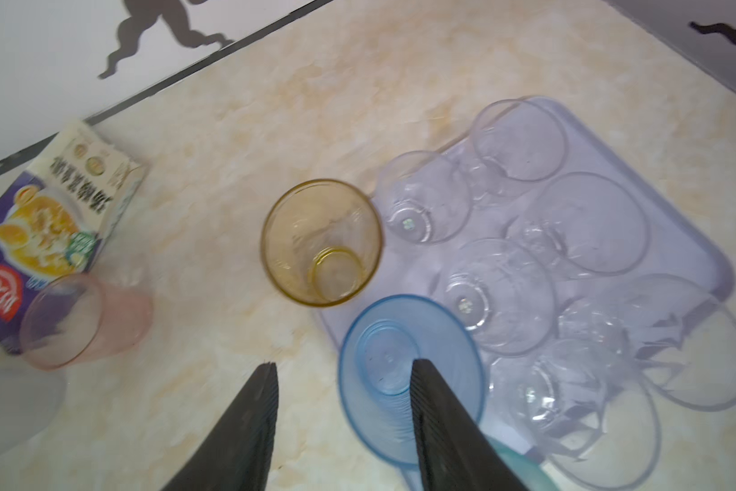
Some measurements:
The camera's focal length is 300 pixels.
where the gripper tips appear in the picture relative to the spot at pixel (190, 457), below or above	Above
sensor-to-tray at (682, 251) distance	31.5 cm
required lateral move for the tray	Right
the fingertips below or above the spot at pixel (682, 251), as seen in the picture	Below
